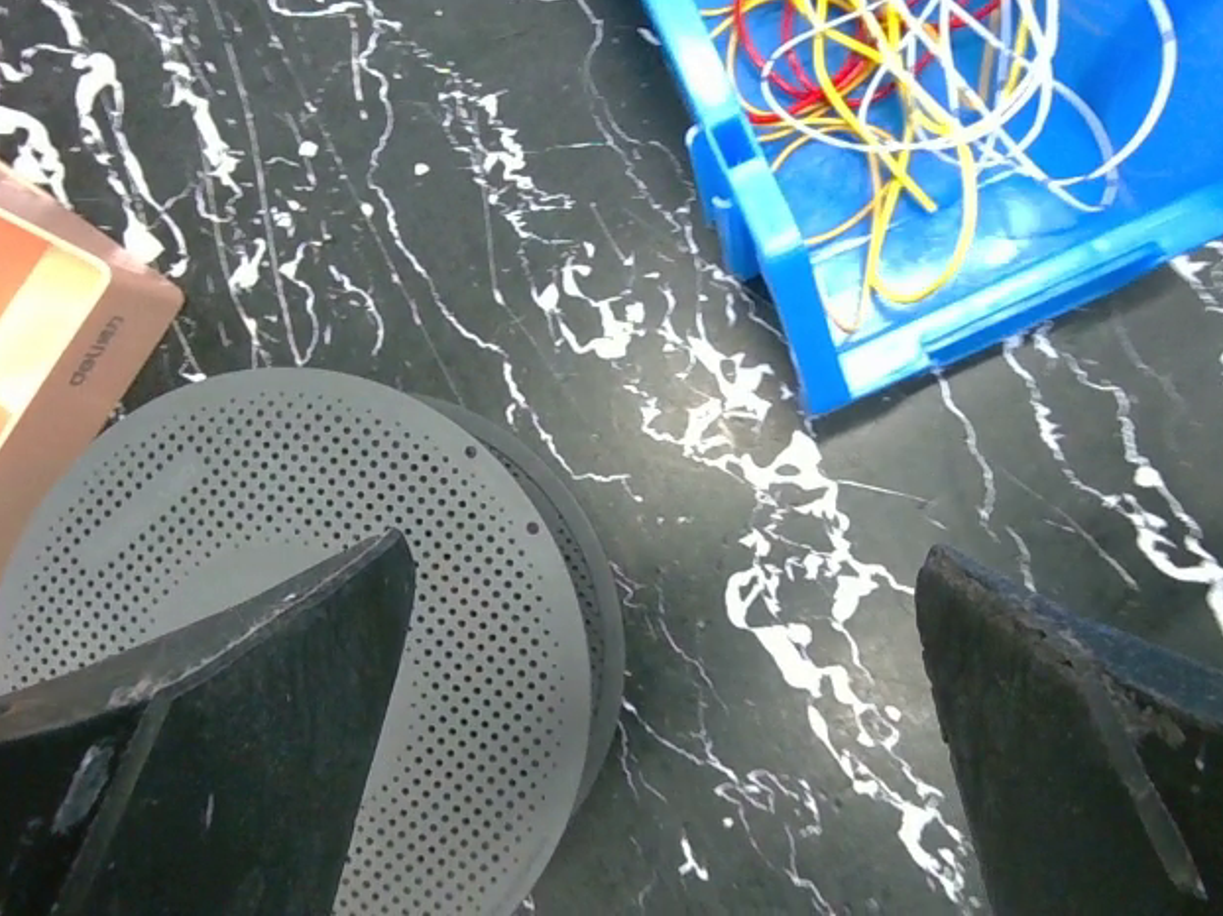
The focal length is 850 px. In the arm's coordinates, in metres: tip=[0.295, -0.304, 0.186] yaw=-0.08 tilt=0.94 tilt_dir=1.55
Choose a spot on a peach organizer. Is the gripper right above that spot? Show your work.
Peach organizer: pixel (10, 315)
Where the gripper would land: (701, 529)
Error right in the picture ≈ -0.282 m
Error up in the picture ≈ 0.086 m
Picture right, in the arm's axes = (cos(yaw), sin(yaw)) = (cos(-0.08), sin(-0.08)) = (0.997, -0.080)
Picture up, in the arm's axes = (-sin(yaw), cos(yaw)) = (0.080, 0.997)
Move = error right × picture right + error up × picture up = -0.282 × (0.997, -0.080) + 0.086 × (0.080, 0.997) = (-0.274, 0.108) m
Goal = tip + move = (0.295, -0.304) + (-0.274, 0.108) = (0.021, -0.196) m
Distance to move = √((-0.274)² + 0.108²) = 0.295 m
Lined up (within 0.02 m)? 0.295 ≥ 0.02, so no
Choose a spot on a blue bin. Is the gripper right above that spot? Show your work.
Blue bin: pixel (1216, 168)
Where the gripper would land: (701, 529)
Error right in the picture ≈ 0.157 m
Error up in the picture ≈ 0.109 m
Picture right, in the arm's axes = (cos(yaw), sin(yaw)) = (cos(-0.08), sin(-0.08)) = (0.997, -0.080)
Picture up, in the arm's axes = (-sin(yaw), cos(yaw)) = (0.080, 0.997)
Move = error right × picture right + error up × picture up = 0.157 × (0.997, -0.080) + 0.109 × (0.080, 0.997) = (0.165, 0.096) m
Goal = tip + move = (0.295, -0.304) + (0.165, 0.096) = (0.460, -0.208) m
Distance to move = √(0.165² + 0.096²) = 0.191 m
Lined up (within 0.02 m)? 0.191 ≥ 0.02, so no
